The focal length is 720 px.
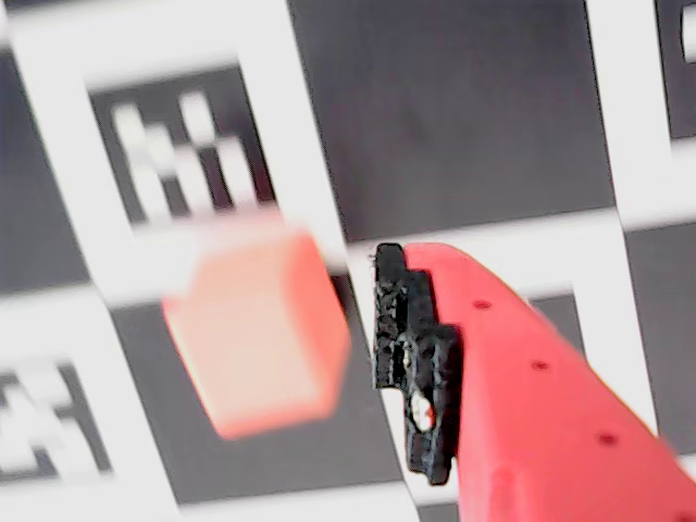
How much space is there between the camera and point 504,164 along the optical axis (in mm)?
184

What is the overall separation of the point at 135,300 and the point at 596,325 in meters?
0.13

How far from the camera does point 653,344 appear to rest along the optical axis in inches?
7.70

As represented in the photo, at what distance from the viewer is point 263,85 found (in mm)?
184

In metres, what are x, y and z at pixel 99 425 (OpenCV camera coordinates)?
(-0.091, 0.055, 0.230)

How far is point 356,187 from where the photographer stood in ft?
0.63

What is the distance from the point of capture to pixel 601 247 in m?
0.19

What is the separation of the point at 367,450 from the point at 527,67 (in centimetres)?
12.3

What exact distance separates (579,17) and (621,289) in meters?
0.07

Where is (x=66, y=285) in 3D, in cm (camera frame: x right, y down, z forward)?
(-9.3, 0.8, 21.3)

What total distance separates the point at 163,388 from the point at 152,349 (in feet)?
0.05

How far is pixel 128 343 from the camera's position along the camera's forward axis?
0.712 ft

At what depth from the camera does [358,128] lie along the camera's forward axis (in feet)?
0.61

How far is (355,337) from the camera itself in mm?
206

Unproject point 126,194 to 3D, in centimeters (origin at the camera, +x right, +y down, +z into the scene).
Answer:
(-7.0, -1.8, 19.9)

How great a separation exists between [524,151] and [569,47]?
0.03 m

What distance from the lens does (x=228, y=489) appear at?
23.3 centimetres

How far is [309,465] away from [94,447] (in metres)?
0.07
